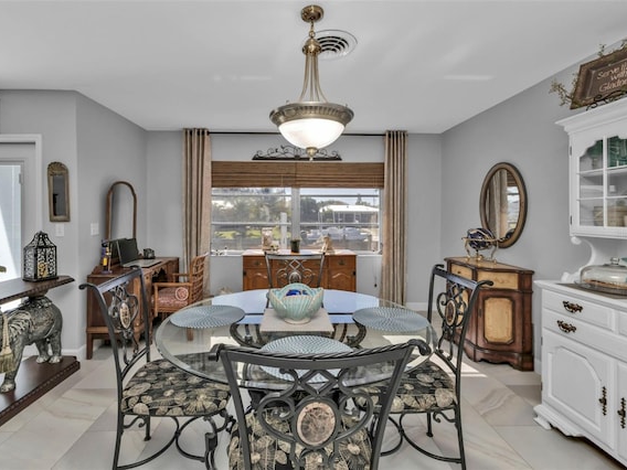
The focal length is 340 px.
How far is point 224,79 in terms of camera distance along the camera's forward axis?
115 inches

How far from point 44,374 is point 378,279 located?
385 centimetres

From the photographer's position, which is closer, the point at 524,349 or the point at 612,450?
the point at 612,450

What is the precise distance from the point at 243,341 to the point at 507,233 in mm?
2923

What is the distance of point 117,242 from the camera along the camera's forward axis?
12.0 ft

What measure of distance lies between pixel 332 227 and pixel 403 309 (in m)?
2.89

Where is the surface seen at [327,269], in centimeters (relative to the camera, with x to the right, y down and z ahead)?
(17, 46, 451)

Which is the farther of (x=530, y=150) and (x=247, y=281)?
(x=247, y=281)

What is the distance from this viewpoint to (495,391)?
8.83 ft

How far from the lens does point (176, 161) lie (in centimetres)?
470

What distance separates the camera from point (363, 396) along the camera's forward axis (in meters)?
1.07

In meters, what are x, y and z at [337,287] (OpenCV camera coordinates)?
(0.30, 0.69, 4.51)

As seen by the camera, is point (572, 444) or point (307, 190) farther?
point (307, 190)

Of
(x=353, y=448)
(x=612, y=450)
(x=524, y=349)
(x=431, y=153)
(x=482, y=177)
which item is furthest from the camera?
(x=431, y=153)

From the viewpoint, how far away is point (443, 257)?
16.1ft

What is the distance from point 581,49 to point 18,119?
184 inches

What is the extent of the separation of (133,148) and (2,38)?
209cm

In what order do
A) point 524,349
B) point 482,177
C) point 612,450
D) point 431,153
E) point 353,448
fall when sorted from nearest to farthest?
point 353,448, point 612,450, point 524,349, point 482,177, point 431,153

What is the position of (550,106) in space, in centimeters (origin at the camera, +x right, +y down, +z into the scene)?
(198, -108, 294)

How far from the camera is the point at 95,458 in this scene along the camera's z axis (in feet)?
6.09

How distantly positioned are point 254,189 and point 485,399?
12.1 ft

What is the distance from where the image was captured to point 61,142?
3104mm

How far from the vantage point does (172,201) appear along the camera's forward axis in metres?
4.71
